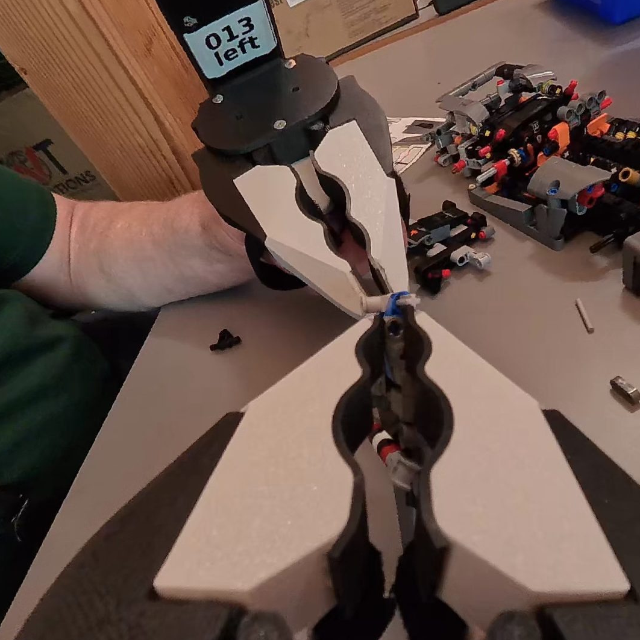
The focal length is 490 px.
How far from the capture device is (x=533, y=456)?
0.254ft

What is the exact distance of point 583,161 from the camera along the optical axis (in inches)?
11.22

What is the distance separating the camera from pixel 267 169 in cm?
23.3

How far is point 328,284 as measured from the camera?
0.650 feet

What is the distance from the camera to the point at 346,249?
275 millimetres

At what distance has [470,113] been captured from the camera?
35.8cm

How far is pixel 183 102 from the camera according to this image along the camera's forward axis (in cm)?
84.8

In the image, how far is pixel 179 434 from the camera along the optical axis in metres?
0.325
